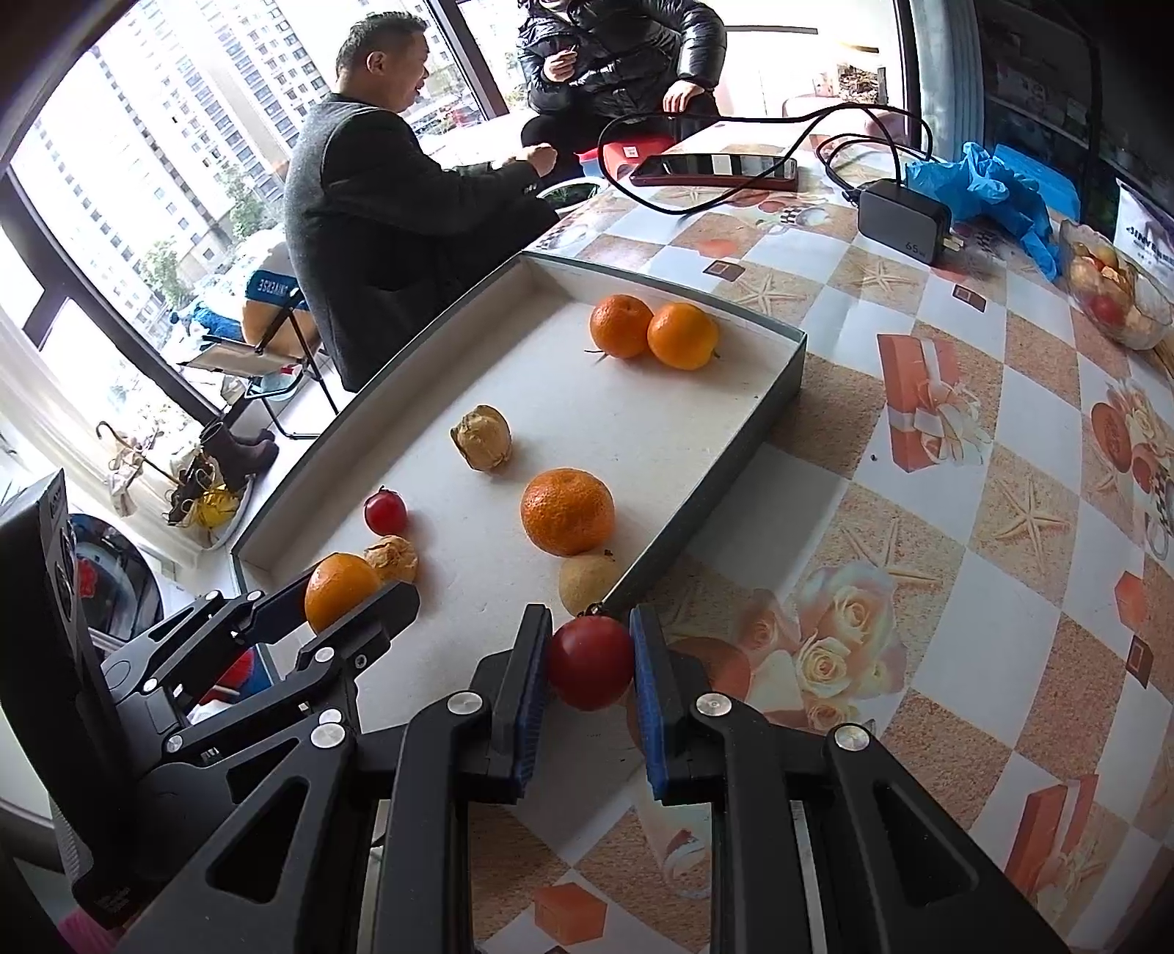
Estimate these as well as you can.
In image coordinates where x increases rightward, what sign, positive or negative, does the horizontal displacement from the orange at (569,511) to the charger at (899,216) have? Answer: Positive.
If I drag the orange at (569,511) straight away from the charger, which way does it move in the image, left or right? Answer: Left.
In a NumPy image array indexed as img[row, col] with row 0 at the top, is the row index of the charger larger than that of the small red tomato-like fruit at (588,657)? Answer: No.
